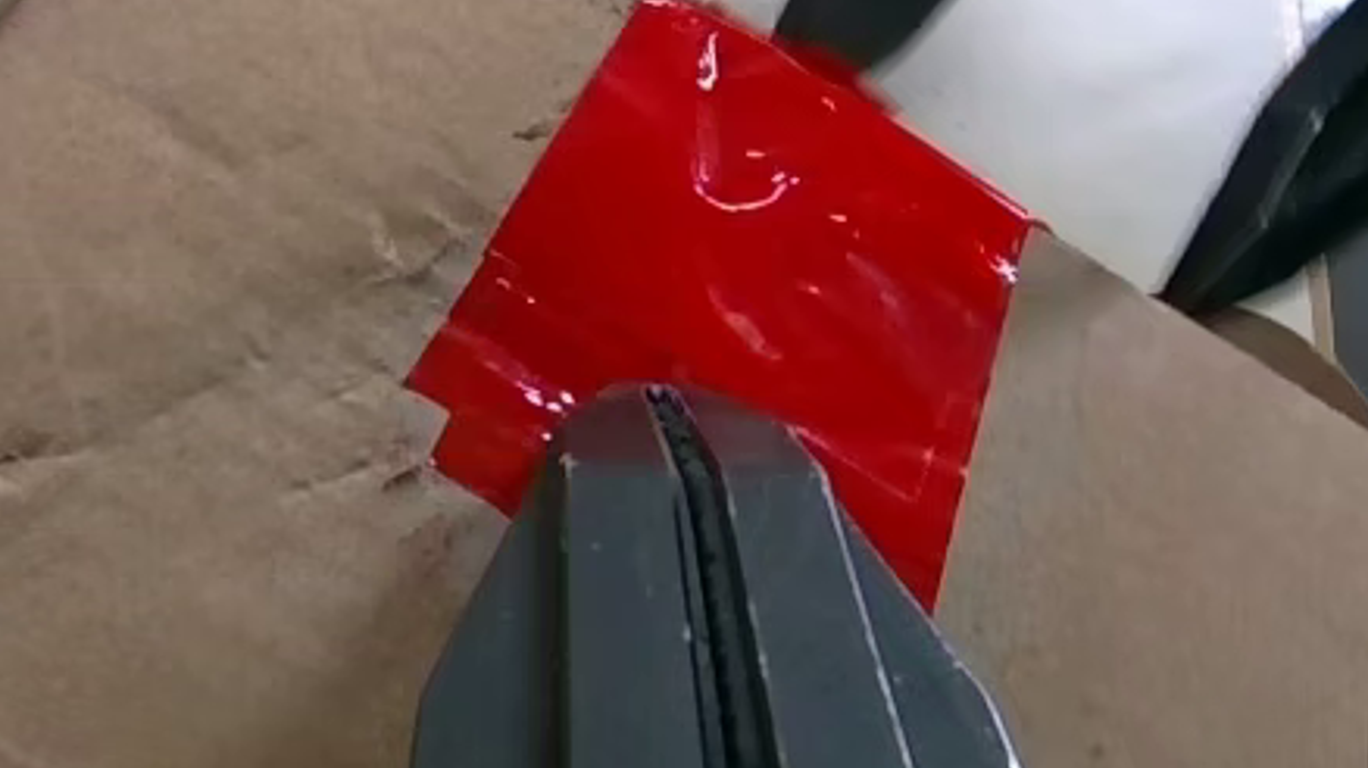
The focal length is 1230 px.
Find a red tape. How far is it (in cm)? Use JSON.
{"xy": [729, 226], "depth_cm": 11.9}
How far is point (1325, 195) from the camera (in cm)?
14.3
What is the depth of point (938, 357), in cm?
11.9
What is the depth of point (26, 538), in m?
0.09
